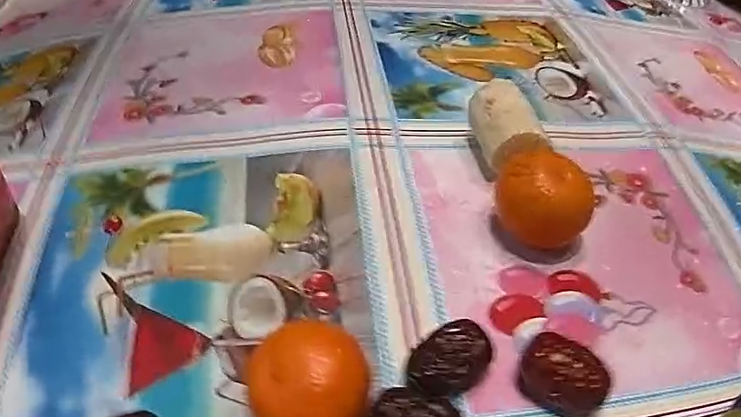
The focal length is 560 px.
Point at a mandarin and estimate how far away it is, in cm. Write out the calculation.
Location: (544, 193)
Edges: (497, 177), (588, 222)
Size in the image = √((588 - 497)² + (222 - 177)²) = 102 px
True size ≈ 3.6 cm
Depth = focal length × true size / size in the image = 560 × 3.6 / 102 = 19.8 cm
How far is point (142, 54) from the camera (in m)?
0.288
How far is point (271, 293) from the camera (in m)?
0.185
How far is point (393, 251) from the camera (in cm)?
19.8
